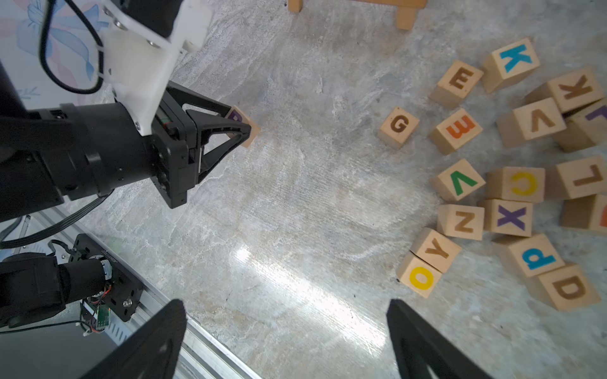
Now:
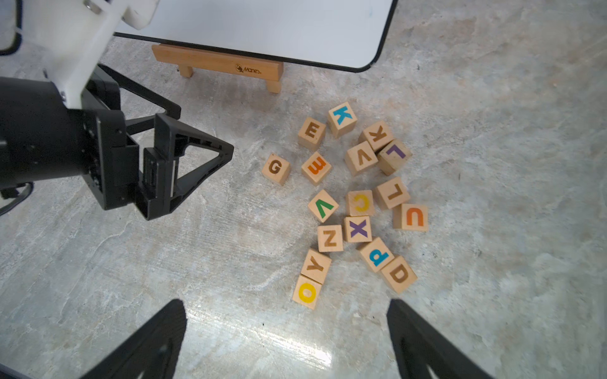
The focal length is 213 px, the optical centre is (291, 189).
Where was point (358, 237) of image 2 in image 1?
[509, 229]
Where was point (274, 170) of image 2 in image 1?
[398, 127]
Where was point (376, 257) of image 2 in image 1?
[533, 258]
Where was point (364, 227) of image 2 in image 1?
[522, 217]
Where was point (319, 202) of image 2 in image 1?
[455, 174]
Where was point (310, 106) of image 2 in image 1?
[454, 48]
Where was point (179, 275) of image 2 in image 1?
[271, 226]
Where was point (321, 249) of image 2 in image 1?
[448, 233]
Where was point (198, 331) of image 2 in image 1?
[285, 284]
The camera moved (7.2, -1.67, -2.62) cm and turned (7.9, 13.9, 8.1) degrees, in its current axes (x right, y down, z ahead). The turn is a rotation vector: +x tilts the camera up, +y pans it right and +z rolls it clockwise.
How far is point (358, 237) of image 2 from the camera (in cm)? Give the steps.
Match in image 1: (509, 229)
Lens distortion: small
Without the rotation = (509, 229) rotated by (-7.9, -13.9, -8.1) degrees = (431, 227)
Parallax in x = 431 - 358 = 73 px
Pixels from centre = 431 - 291 = 140 px
Depth = (focal length * move right - pixels from centre * move ahead) / parallax = (213 * 7.2 - 140 * (-2.62)) / 73 = (1533.6 - (-366.8)) / 73 = 1900.4 / 73 = 26.0 cm
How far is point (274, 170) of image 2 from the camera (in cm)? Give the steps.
Match in image 1: (398, 127)
Lens distortion: small
Without the rotation = (398, 127) rotated by (-7.9, -13.9, -8.1) degrees = (331, 152)
Parallax in x = 331 - 274 = 57 px
Pixels from centre = 331 - 291 = 40 px
Depth = (focal length * move right - pixels from centre * move ahead) / parallax = (213 * 7.2 - 40 * (-2.62)) / 57 = (1533.6 - (-104.8)) / 57 = 1638.4 / 57 = 28.7 cm
